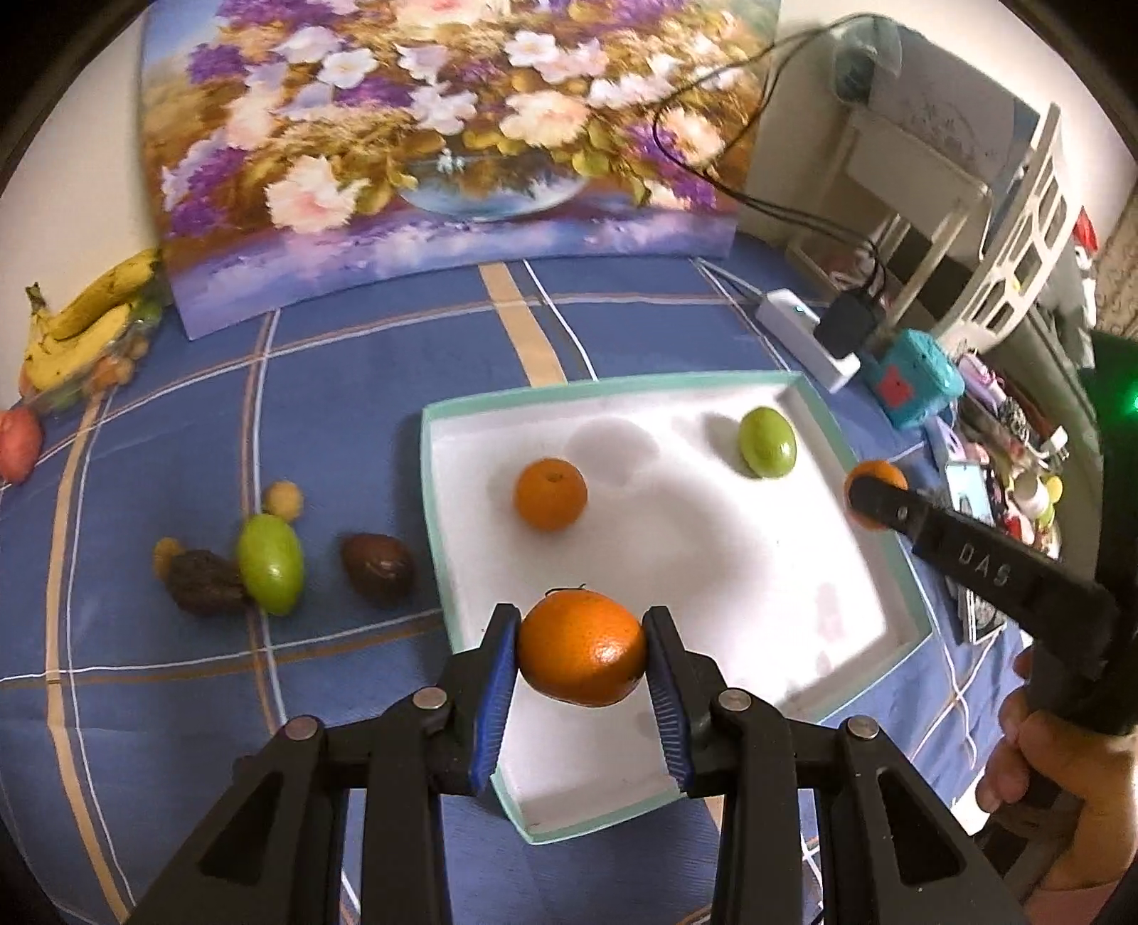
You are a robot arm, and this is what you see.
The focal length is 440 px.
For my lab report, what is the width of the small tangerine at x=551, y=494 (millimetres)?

Approximately 38 mm

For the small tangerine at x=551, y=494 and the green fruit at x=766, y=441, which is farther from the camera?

The green fruit

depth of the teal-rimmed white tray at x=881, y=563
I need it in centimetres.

Approximately 26.1 cm

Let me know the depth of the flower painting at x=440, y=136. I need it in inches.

Approximately 9.6 in

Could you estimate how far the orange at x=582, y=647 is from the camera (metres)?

Approximately 0.096 m

